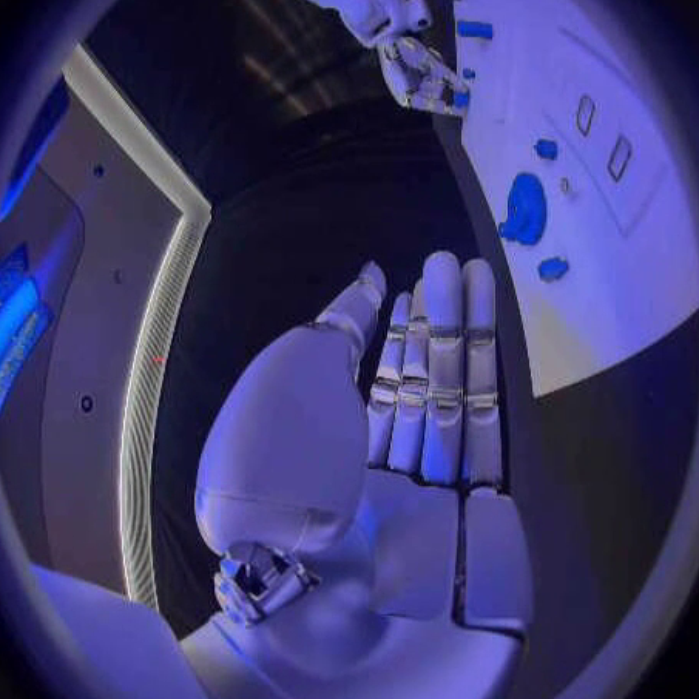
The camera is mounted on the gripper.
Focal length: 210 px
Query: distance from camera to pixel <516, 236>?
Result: Roughly 6.5 in
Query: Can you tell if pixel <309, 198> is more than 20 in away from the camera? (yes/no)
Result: Yes
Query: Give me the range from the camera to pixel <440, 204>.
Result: Roughly 28.3 in
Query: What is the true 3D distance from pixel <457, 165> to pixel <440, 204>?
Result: Roughly 16.8 in
